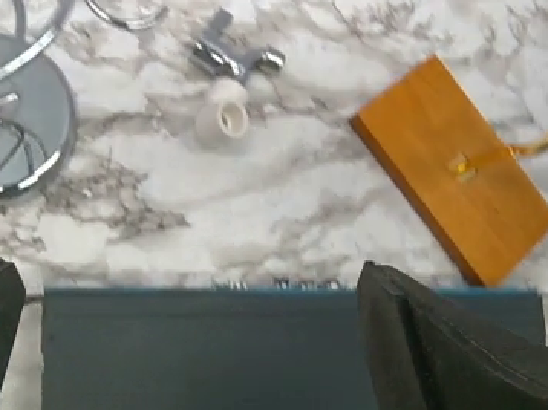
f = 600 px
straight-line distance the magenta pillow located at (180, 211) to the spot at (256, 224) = magenta pillow not visible
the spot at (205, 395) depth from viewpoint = 17.7 inches
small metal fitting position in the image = (233, 61)
